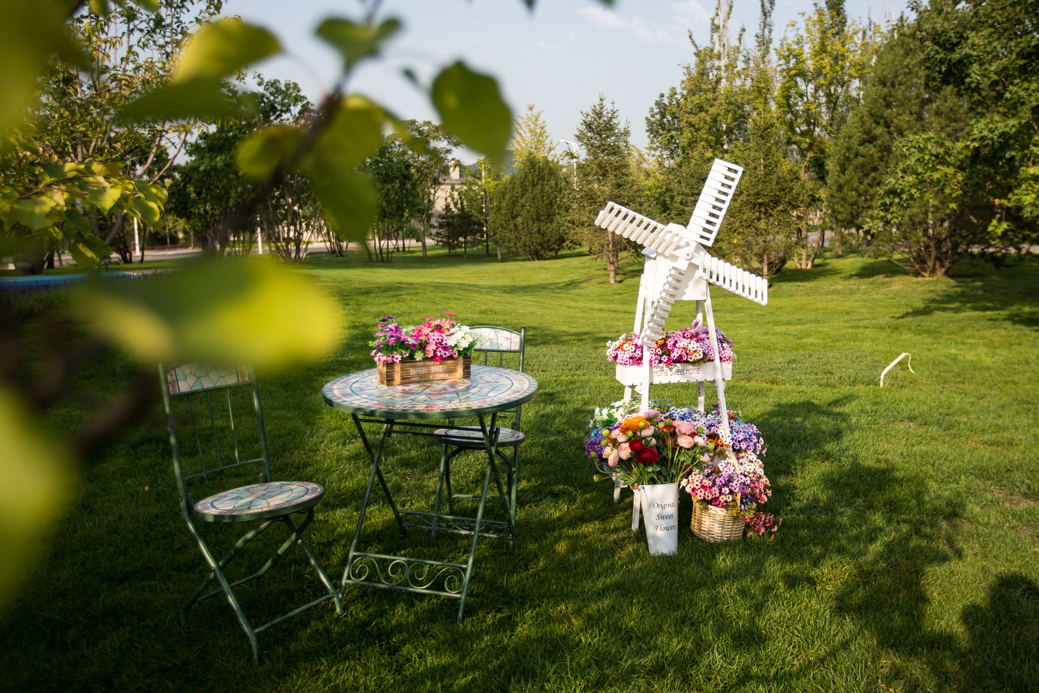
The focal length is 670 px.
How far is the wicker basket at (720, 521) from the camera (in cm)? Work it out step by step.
Opposite edges: (691, 517), (742, 533)
Physical size ≈ 32.4 cm
Size in the image = √((742 - 691)² + (533 - 517)²) = 53 px
Depth = focal length × physical size / size in the image = 670 × 32.4 / 53 = 409.6 cm
